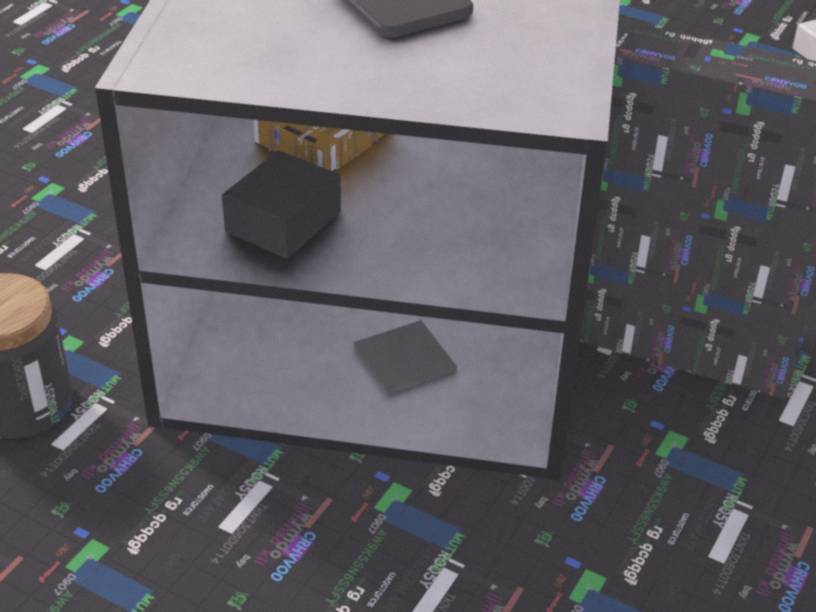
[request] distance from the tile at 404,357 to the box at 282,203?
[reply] 201 mm
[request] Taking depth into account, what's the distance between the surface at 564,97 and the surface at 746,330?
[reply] 305 mm
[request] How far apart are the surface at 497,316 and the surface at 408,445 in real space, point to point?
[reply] 156 mm
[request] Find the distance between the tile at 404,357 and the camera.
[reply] 1089 mm
